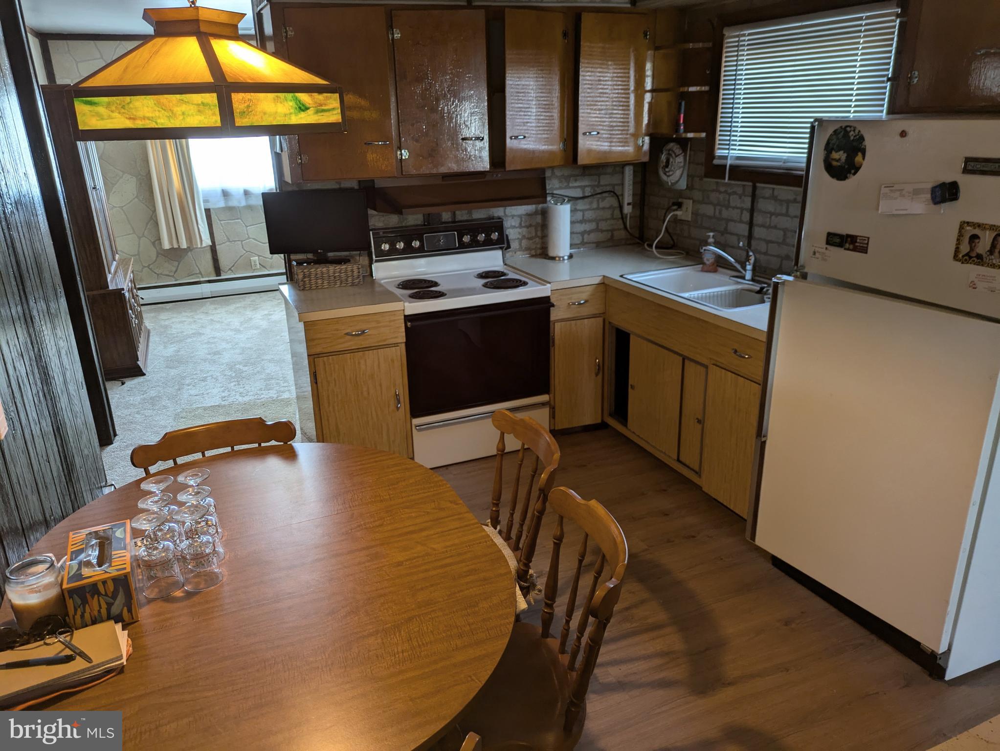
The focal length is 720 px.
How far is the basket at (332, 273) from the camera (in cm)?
378.1
